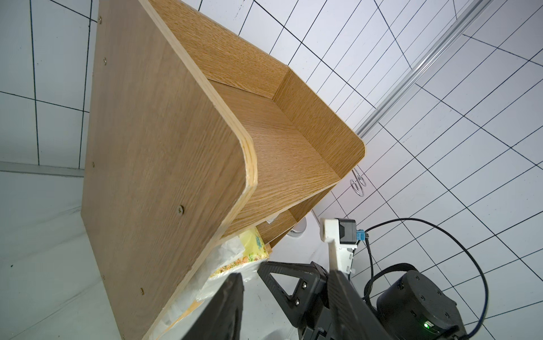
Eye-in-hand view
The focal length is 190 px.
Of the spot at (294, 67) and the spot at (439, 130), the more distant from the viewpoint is the spot at (439, 130).
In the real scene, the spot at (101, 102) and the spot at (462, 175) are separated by 33.0 in, point to point.
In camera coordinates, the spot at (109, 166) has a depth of 9.1 in.
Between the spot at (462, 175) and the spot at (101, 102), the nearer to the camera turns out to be the spot at (101, 102).
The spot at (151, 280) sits 7.9 in from the camera.
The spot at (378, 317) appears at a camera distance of 8.7 in.
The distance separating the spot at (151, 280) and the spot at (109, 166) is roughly 5.4 in.
